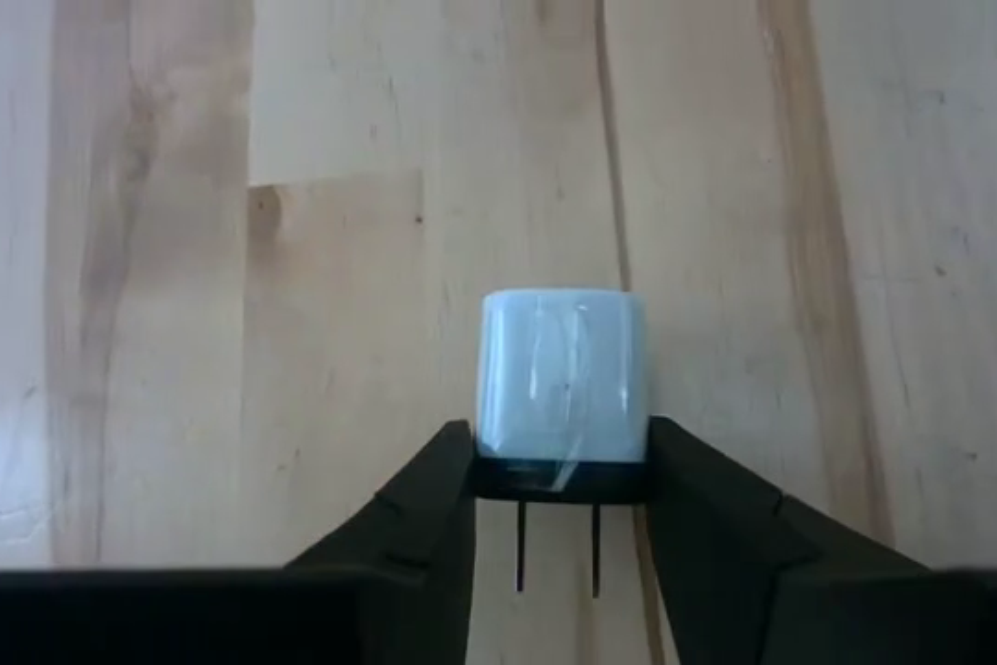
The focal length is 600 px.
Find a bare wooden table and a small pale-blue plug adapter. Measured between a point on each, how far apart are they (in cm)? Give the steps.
Bare wooden table: at (137, 278), depth ≈ 14.0 cm
Small pale-blue plug adapter: at (558, 375), depth ≈ 8.7 cm
Offset in the image plane ≈ 9.7 cm
Depth offset = 14.0 - 8.7 = 5.3 cm
Distance = sqrt(offset in the image plane^2 + depth offset^2) = sqrt(9.7^2 + 5.3^2) = 11.1 cm
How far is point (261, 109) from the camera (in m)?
0.143
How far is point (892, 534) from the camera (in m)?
0.107
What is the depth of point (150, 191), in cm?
14.4
